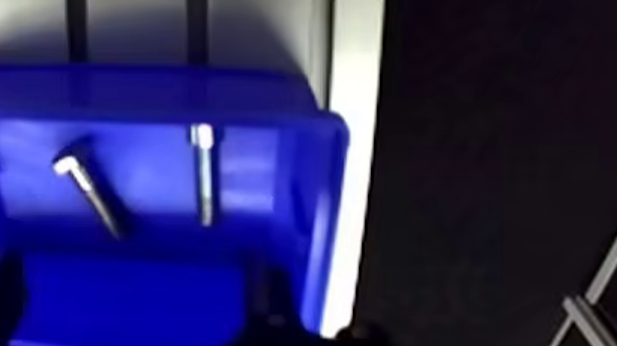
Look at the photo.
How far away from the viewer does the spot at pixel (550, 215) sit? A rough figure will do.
1.32 m
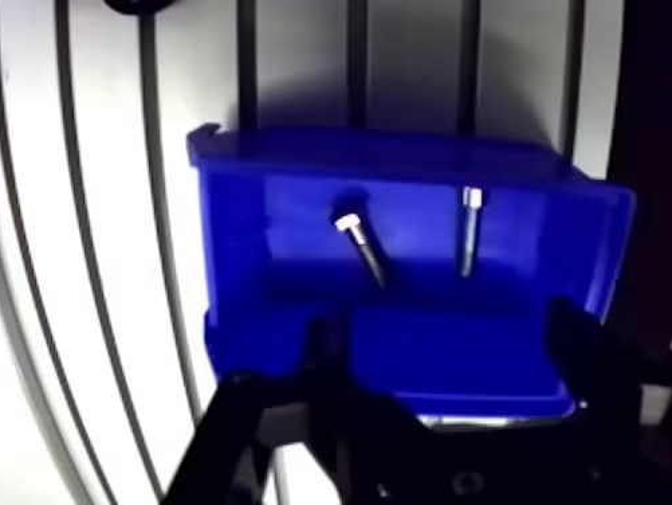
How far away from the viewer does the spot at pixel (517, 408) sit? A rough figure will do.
0.20 m
